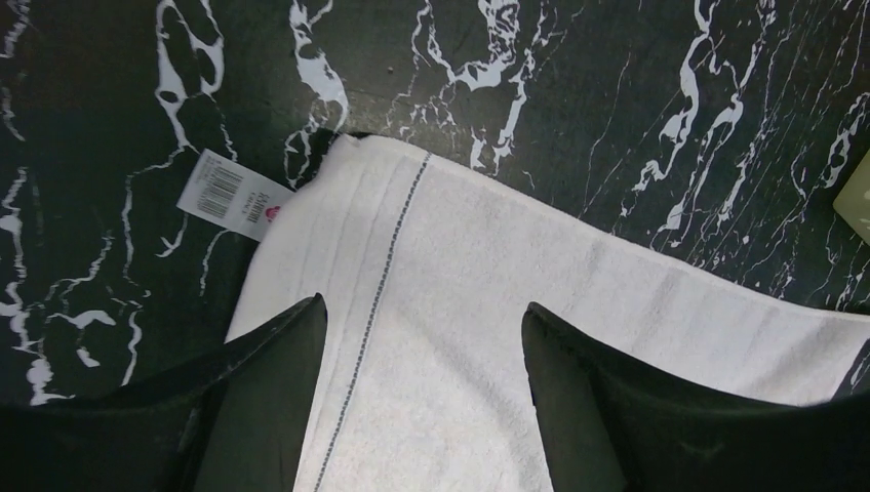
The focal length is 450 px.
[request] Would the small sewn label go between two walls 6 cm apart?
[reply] yes
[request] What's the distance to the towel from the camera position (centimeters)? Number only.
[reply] 24.5
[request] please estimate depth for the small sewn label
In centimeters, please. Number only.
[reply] 20.3
